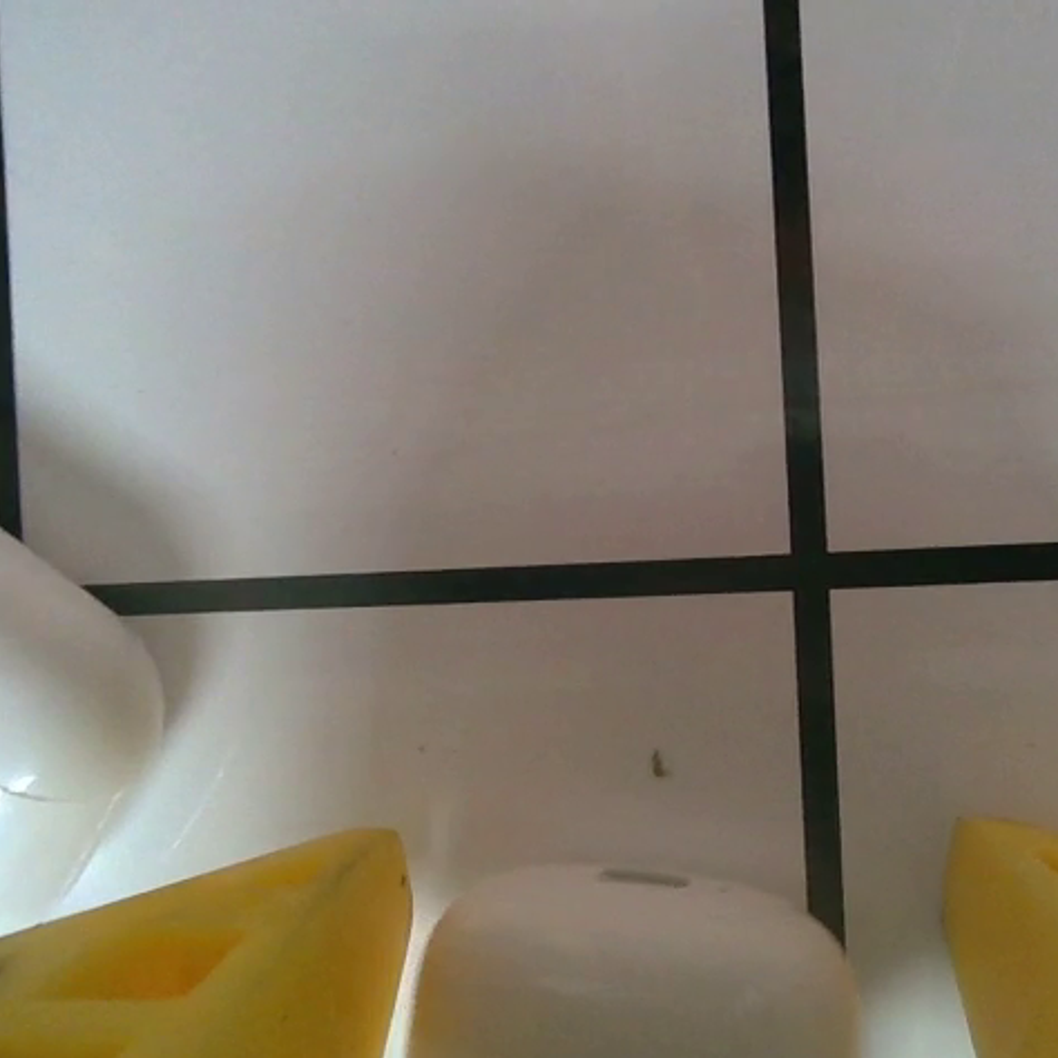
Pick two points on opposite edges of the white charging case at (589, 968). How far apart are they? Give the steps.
True size: about 4.4 cm
Edge pixels: (422, 968), (849, 968)
Size in the image = 849 - 422 = 427 px
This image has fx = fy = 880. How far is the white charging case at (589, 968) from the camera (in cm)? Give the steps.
Depth = focal length * true size / size in the image = 880 * 4.4 / 427 = 9.1 cm
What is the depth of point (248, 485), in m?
0.11
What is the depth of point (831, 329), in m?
0.10
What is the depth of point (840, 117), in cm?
9.5
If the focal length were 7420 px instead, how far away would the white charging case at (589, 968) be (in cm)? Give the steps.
Depth = focal length * true size / size in the image = 7420 * 4.4 / 427 = 76.5 cm
